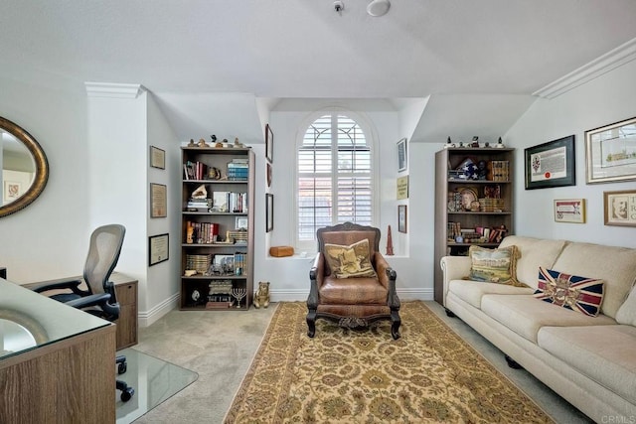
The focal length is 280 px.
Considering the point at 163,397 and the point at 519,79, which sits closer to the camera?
the point at 163,397

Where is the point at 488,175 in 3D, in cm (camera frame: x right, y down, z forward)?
(222, -48, 365)

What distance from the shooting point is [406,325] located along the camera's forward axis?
9.57 ft

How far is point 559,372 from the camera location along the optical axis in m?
1.71

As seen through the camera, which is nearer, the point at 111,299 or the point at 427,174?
the point at 111,299

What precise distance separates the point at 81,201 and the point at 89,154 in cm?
48

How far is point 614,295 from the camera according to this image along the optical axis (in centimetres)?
201

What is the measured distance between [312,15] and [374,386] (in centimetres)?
254

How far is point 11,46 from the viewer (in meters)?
2.15

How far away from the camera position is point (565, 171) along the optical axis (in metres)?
2.84

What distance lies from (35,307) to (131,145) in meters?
2.17

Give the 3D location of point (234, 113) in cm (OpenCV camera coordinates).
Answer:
(-99, -116, 329)

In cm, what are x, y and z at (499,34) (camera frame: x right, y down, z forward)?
(133, -130, 204)

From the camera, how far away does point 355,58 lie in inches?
92.8

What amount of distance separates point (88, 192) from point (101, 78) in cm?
111

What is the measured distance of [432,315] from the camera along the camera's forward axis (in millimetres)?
3195

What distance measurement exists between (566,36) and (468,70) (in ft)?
2.23

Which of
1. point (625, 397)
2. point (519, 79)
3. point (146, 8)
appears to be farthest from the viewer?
point (519, 79)

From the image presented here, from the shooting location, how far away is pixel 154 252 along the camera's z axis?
3033 millimetres

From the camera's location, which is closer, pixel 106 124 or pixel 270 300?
pixel 106 124

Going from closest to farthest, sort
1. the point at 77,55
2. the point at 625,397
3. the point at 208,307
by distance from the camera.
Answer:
the point at 625,397, the point at 77,55, the point at 208,307

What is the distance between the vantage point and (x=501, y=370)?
212 centimetres

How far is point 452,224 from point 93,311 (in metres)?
3.72
